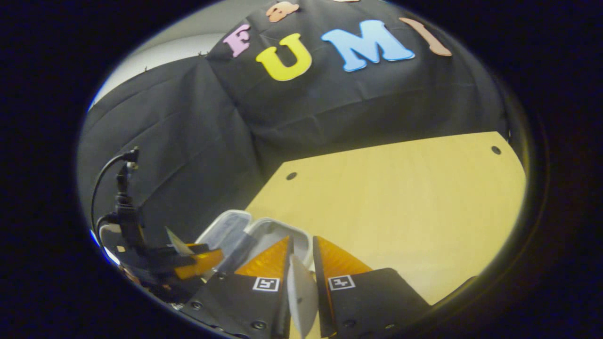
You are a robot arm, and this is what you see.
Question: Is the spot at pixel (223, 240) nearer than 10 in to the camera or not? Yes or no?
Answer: no

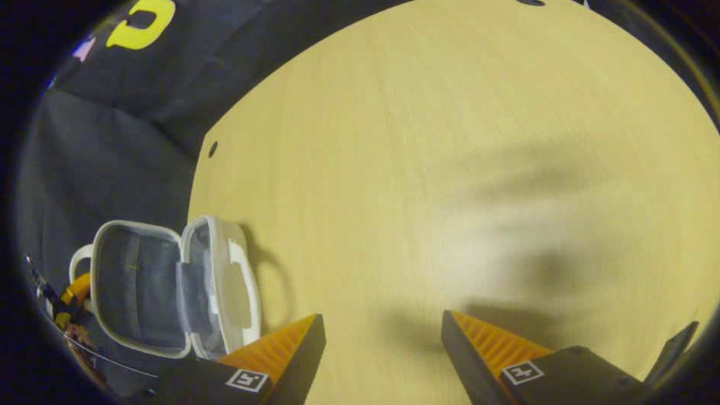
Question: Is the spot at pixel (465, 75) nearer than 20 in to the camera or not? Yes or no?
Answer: yes

